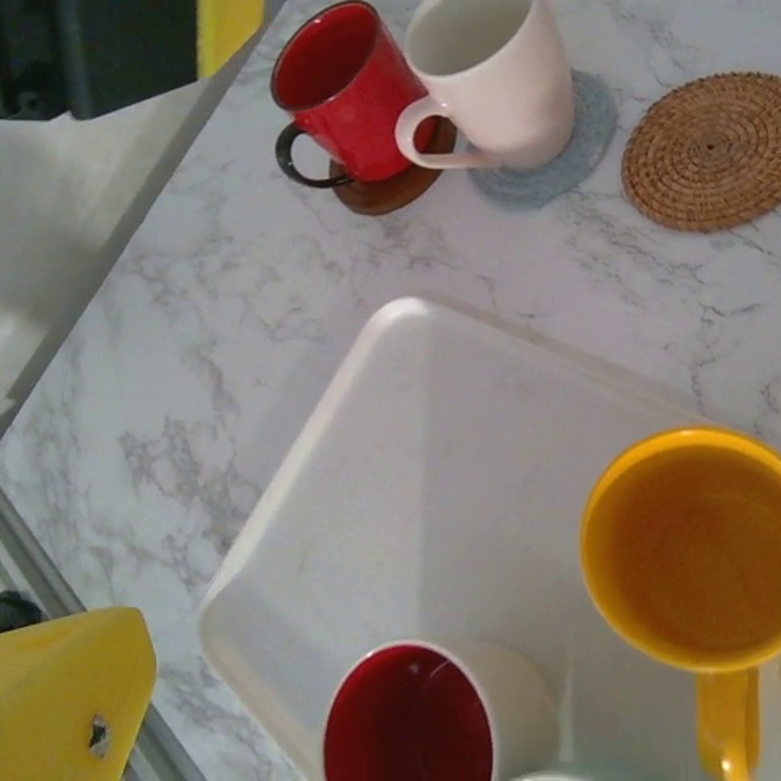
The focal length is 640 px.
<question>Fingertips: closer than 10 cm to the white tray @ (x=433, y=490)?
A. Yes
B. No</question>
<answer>B.</answer>
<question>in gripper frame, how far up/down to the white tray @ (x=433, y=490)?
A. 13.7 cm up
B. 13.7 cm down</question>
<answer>B.</answer>
